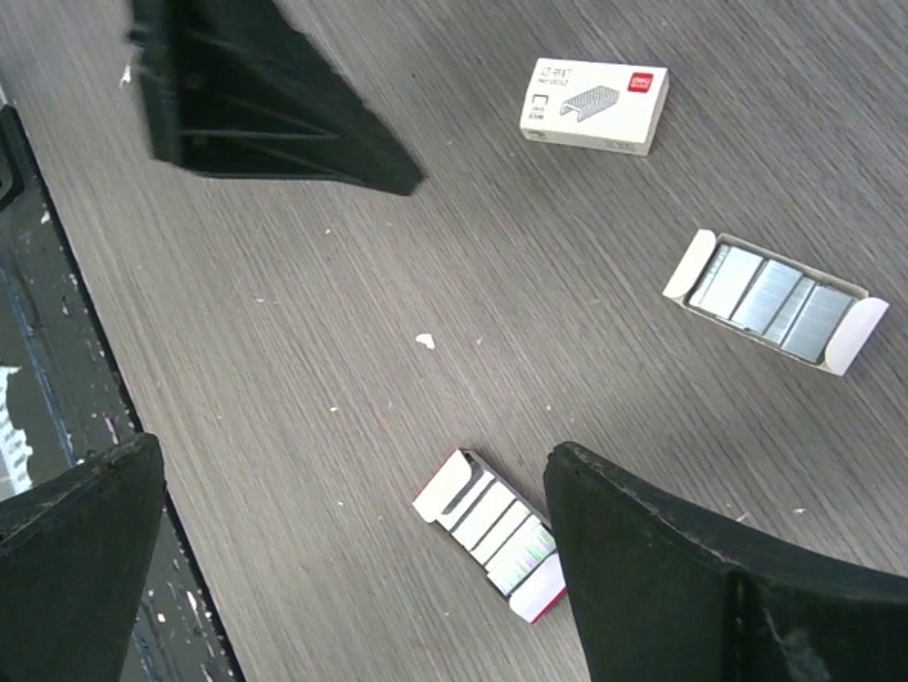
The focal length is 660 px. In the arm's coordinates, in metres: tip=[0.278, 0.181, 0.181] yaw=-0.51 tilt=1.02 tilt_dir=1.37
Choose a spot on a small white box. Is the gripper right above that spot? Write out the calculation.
Small white box: pixel (591, 106)
Where the gripper would land: (523, 439)
Error right in the image ≈ 0.037 m
Error up in the image ≈ 0.139 m
Image right, in the arm's axes = (cos(yaw), sin(yaw)) = (cos(-0.51), sin(-0.51)) = (0.873, -0.488)
Image up, in the arm's axes = (-sin(yaw), cos(yaw)) = (0.488, 0.873)
Move = error right · image right + error up · image up = 0.037 · (0.873, -0.488) + 0.139 · (0.488, 0.873) = (0.100, 0.103) m
New position = tip + move = (0.278, 0.181) + (0.100, 0.103) = (0.378, 0.284) m
Length of the move = √(0.100² + 0.103²) = 0.144 m
Lined up (within 0.02 m)? 0.144 ≥ 0.02, so no
